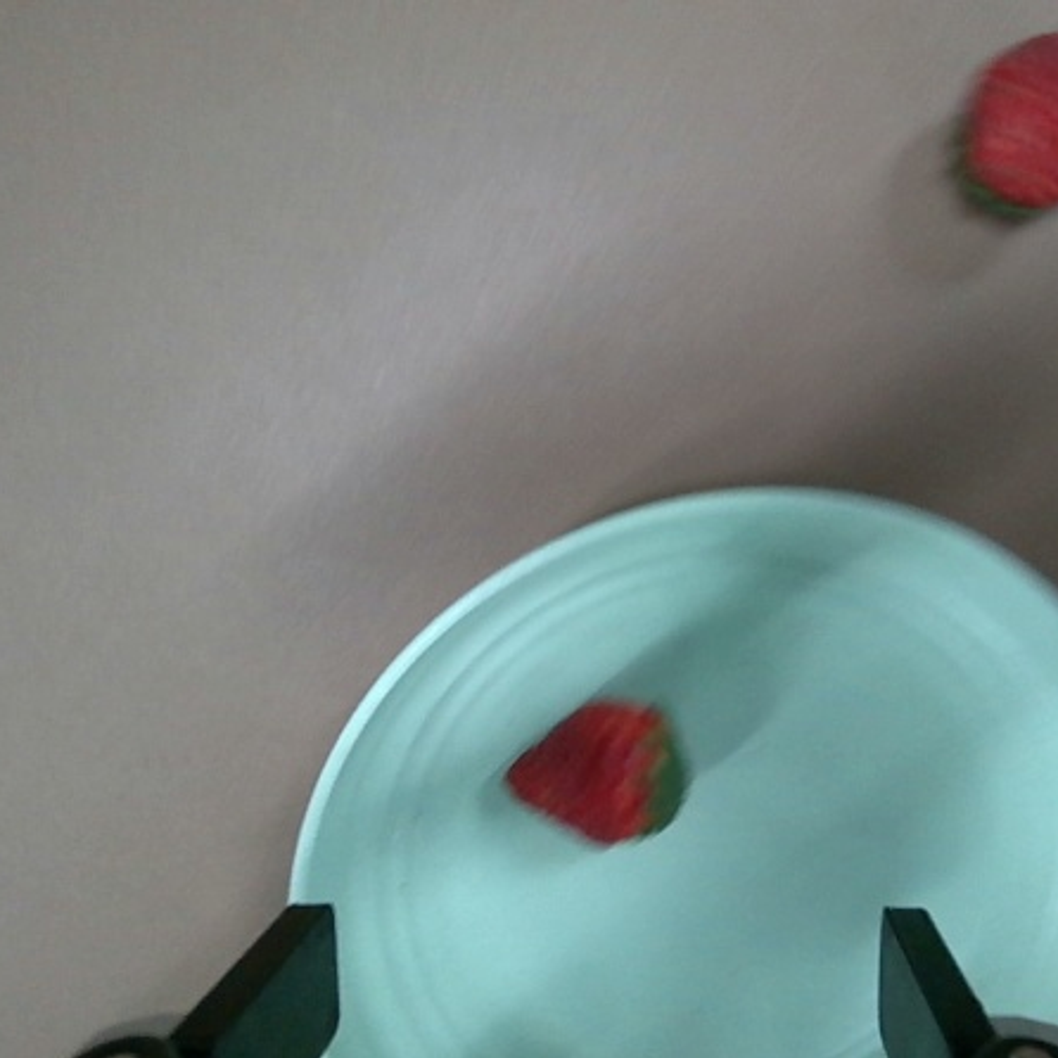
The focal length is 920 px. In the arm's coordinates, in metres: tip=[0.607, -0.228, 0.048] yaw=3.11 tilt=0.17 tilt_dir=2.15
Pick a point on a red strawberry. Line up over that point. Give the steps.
Red strawberry: at (606, 772)
Going straight down, the gripper lands at: (606, 853)
Error right in the image ~ 0.000 m
Error up in the image ~ 0.017 m
Image right, in the arm's axes = (cos(yaw), sin(yaw)) = (cos(3.11), sin(3.11)) = (-1.000, 0.032)
Image up, in the arm's axes = (-sin(yaw), cos(yaw)) = (-0.032, -1.000)
Move = error right * image right + error up * image up = 0.000 * (-1.000, 0.032) + 0.017 * (-0.032, -1.000) = (-0.001, -0.017) m
New position = tip + move = (0.607, -0.228) + (-0.001, -0.017) = (0.606, -0.245) m
Length of the move = sqrt((-0.001)**2 + (-0.017)**2) = 0.017 m
Lined up before the move (within 0.02 m)? 0.017 < 0.02, so yes
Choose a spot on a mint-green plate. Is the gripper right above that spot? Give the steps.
Mint-green plate: at (907, 724)
Going straight down, the gripper lands at: (606, 853)
Error right in the image ~ 0.073 m
Error up in the image ~ 0.013 m
Image right, in the arm's axes = (cos(yaw), sin(yaw)) = (cos(3.11), sin(3.11)) = (-1.000, 0.032)
Image up, in the arm's axes = (-sin(yaw), cos(yaw)) = (-0.032, -1.000)
Move = error right * image right + error up * image up = 0.073 * (-1.000, 0.032) + 0.013 * (-0.032, -1.000) = (-0.073, -0.011) m
New position = tip + move = (0.607, -0.228) + (-0.073, -0.011) = (0.534, -0.239) m
Length of the move = sqrt((-0.073)**2 + (-0.011)**2) = 0.074 m
Lined up (within 0.02 m)? 0.074 >= 0.02, so no
